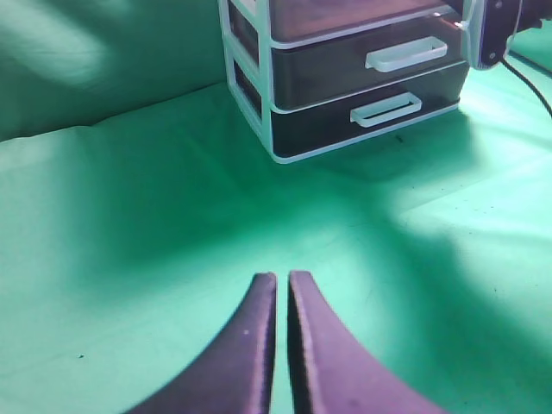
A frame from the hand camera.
Prompt: What's the range from the camera to the surface at column 306, row 134?
Response: Approximately 23.9 inches.

Prompt: Give me the range from the camera to the surface at column 354, row 185.
Response: 23.7 inches from the camera.

Prompt: Estimate depth: the surface at column 243, row 350.
Response: Close to 3.1 inches.

Prompt: How far is the surface at column 502, row 241 from me, looking through this camera?
Response: Somewhere near 20.9 inches.

Prompt: Compare the depth of the surface at column 426, row 381 and the surface at column 297, row 81; which is closer to the camera?
Response: That would be the surface at column 426, row 381.

Prompt: Looking at this photo, what's the depth of the surface at column 258, row 193?
Response: Approximately 23.4 inches.

